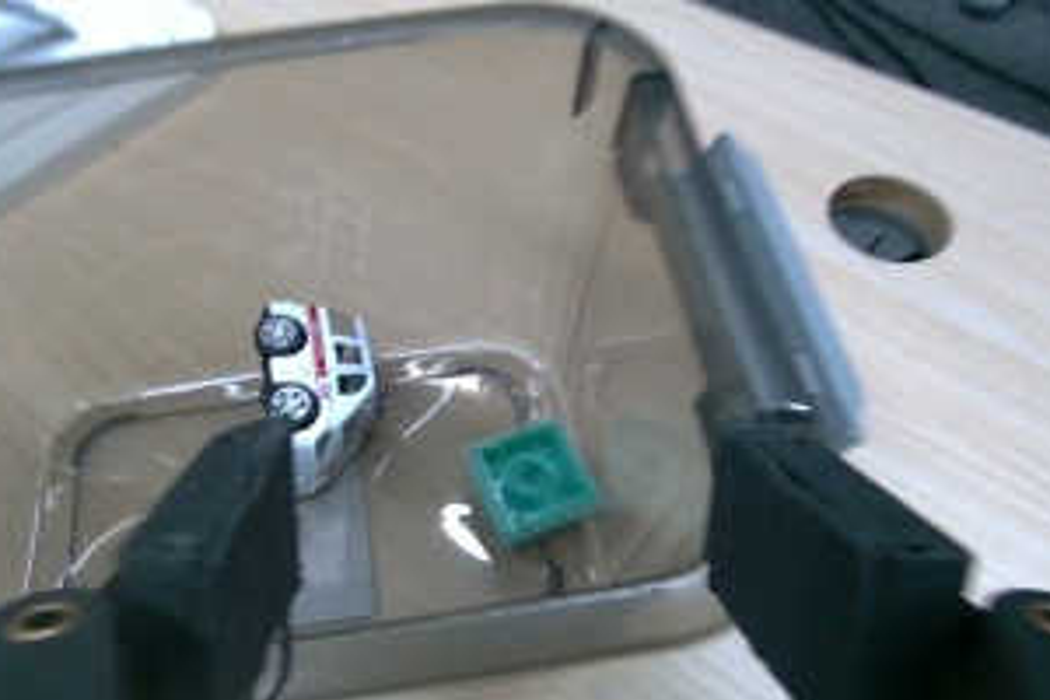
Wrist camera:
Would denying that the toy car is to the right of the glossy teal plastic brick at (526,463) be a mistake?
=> no
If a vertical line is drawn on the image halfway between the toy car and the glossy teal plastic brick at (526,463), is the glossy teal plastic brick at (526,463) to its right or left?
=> right
